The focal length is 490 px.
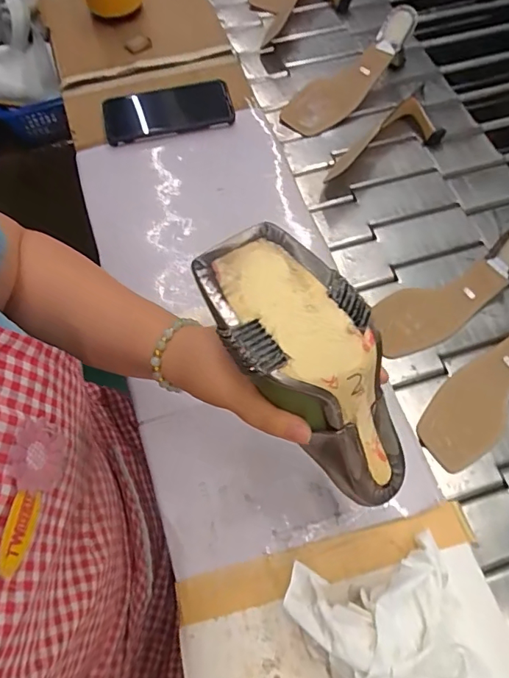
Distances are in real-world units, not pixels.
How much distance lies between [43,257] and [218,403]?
20.1 cm

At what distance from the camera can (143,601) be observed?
0.443 m

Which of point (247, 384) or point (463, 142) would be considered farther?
point (463, 142)

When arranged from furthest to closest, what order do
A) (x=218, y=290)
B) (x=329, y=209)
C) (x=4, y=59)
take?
(x=4, y=59) → (x=329, y=209) → (x=218, y=290)

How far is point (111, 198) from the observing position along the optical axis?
0.646 metres

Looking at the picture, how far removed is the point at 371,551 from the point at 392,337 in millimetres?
235

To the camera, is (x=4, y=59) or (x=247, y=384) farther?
(x=4, y=59)

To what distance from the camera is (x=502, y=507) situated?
0.479 meters

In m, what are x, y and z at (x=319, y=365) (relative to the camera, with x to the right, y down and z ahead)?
(0.037, 0.015, 0.279)

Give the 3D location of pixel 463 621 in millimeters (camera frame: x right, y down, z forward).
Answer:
(164, 222, 385)

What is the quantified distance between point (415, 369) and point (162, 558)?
13.38 inches

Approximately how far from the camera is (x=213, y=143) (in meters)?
0.614

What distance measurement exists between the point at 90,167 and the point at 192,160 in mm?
133

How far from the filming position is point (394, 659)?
33.2cm

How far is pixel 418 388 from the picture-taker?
0.532 meters

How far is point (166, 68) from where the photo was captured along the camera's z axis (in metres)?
0.666

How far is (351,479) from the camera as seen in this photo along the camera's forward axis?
0.342m

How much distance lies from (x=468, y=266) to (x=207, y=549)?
44.2 centimetres

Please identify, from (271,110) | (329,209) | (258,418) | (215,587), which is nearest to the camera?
(258,418)

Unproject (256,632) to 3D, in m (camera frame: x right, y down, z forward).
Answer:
(0.001, 0.234, 0.389)

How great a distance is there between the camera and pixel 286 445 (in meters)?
0.451

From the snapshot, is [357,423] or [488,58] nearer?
[357,423]

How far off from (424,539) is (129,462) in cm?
29.0
